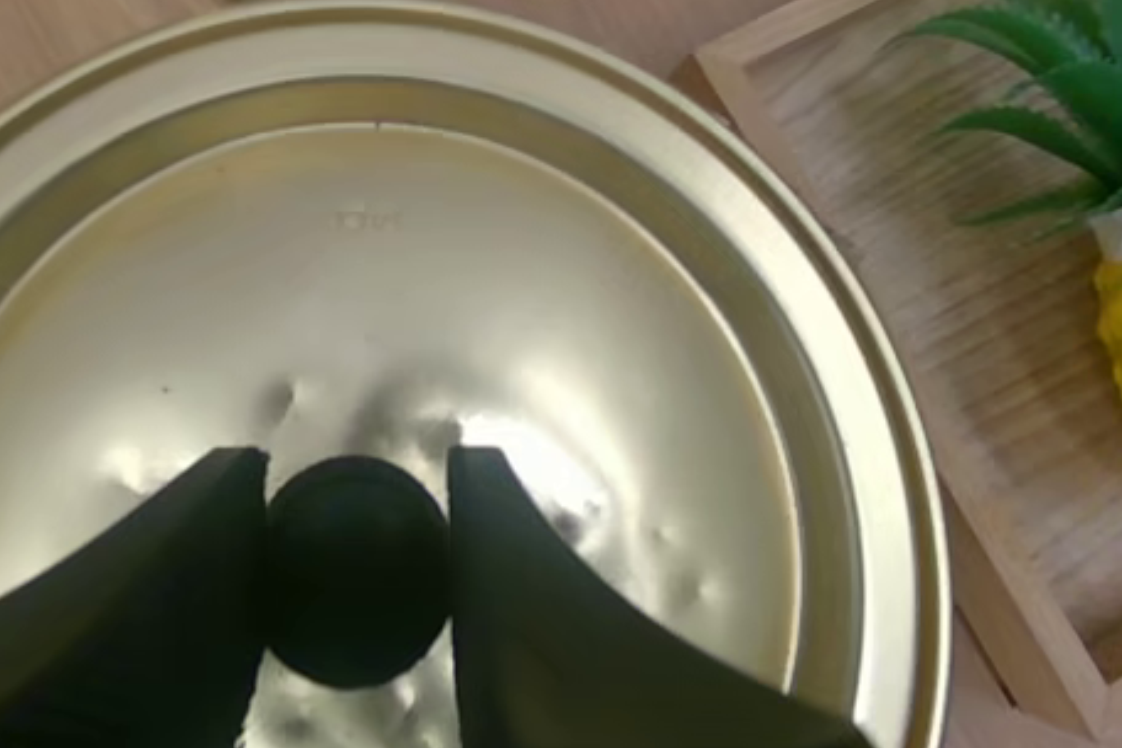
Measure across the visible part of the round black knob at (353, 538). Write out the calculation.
Actual size: about 2.7 cm
Endpoints: (350, 456), (360, 687)
Apparent size = sqrt((360 - 350)^2 + (687 - 456)^2) = 231 px
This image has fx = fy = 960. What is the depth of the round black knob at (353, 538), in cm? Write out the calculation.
Distance from the camera = focal length * actual size / apparent size = 960 * 2.7 / 231 = 11.2 cm
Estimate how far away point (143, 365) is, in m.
0.144
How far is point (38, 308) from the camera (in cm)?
14.6
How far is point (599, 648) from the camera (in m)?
0.069
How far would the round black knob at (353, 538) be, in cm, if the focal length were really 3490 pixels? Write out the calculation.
Distance from the camera = focal length * actual size / apparent size = 3490 * 2.7 / 231 = 40.8 cm
